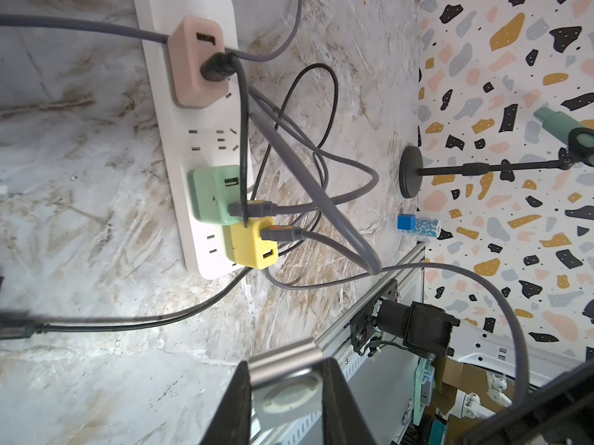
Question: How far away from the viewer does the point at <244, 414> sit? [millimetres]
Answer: Looks like 61 mm.

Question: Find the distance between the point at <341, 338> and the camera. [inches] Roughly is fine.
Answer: It's 18 in away.

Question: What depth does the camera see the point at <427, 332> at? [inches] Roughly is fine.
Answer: Somewhere near 18 in.

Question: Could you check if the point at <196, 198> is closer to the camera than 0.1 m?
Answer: no

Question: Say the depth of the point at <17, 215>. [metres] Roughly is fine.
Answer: Roughly 0.15 m from the viewpoint.

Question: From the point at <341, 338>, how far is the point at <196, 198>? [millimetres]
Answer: I'd say 383 mm.

